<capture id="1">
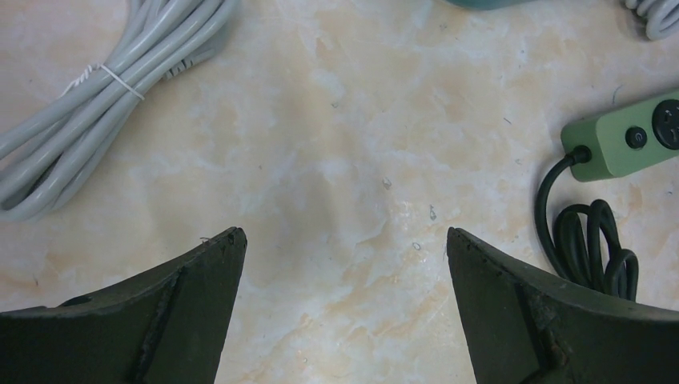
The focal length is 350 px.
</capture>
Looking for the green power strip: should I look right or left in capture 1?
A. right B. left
A.
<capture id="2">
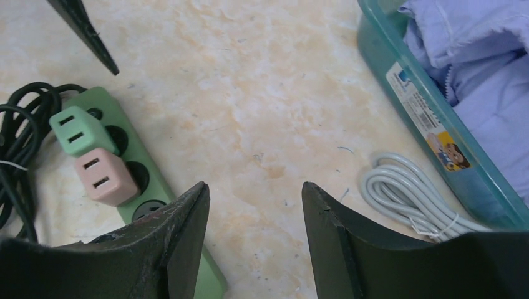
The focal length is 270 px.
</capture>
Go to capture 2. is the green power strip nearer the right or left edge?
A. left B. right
A.
